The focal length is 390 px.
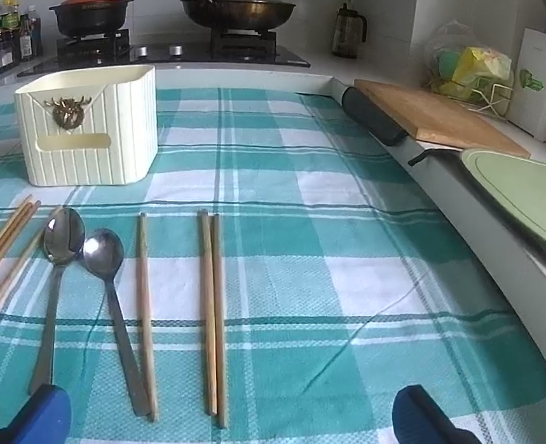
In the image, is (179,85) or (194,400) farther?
(179,85)

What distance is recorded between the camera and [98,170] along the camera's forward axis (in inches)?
16.81

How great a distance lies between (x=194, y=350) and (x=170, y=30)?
130.4cm

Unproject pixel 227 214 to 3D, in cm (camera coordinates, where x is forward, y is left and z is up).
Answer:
(40.4, 4.6, 0.8)

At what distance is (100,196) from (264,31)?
0.80m

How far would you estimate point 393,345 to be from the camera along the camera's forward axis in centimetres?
27.1

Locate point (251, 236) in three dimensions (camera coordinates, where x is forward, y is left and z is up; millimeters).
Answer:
(374, 21, -14)

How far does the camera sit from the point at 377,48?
110.5 centimetres

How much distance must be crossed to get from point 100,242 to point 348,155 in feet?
1.29

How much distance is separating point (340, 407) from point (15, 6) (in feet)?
4.95

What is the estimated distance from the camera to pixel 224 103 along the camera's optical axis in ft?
2.51

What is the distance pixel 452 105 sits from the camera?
2.272ft

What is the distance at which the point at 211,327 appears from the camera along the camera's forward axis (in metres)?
0.27

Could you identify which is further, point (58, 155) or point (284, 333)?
point (58, 155)

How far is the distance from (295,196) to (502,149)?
333mm

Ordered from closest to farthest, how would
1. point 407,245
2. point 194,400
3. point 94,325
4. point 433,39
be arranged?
point 194,400 < point 94,325 < point 407,245 < point 433,39

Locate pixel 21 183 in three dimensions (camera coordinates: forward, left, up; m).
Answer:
(0.434, 0.325, 0.060)

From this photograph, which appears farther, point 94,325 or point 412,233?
point 412,233

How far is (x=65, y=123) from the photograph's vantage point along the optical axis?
388 millimetres

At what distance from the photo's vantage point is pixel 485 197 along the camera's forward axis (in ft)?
1.18

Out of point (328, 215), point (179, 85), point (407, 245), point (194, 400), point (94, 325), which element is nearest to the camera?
point (194, 400)

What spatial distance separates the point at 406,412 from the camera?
9.8 centimetres

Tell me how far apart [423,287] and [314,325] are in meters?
0.12
